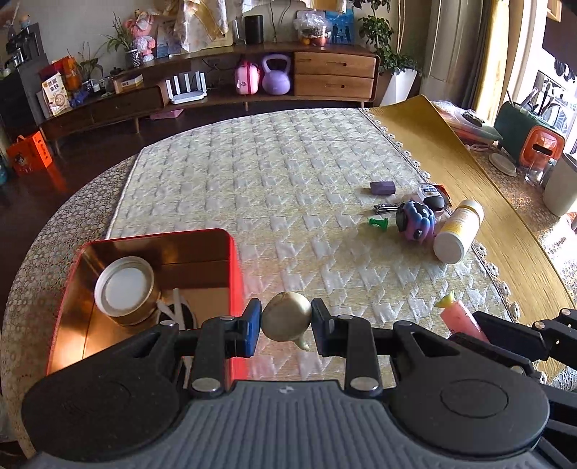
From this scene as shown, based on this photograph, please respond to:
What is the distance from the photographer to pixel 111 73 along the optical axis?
1346 mm

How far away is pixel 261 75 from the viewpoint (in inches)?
57.05

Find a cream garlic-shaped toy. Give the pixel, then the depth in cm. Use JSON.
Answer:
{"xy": [287, 321], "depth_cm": 12.8}

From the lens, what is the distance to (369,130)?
526mm

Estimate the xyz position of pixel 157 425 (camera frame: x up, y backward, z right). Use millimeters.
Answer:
(-39, -43, -27)

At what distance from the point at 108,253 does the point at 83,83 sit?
2.135 metres

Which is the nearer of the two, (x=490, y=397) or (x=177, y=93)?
(x=490, y=397)

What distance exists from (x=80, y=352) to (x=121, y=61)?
206.7 cm

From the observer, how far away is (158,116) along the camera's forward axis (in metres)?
1.659

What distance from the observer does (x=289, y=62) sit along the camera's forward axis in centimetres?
135.4

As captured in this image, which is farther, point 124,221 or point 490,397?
point 124,221

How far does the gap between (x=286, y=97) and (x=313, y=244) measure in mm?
1454

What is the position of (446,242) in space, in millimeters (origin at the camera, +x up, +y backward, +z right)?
(-2, -282, 193)

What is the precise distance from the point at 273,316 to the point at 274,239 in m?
0.205

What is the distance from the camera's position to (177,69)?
4.609 ft

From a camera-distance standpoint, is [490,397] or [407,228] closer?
[490,397]

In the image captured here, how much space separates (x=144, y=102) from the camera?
140.8 centimetres

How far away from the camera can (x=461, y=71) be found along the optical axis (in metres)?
1.192

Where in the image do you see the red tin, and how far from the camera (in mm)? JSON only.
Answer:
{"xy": [233, 267], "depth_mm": 229}
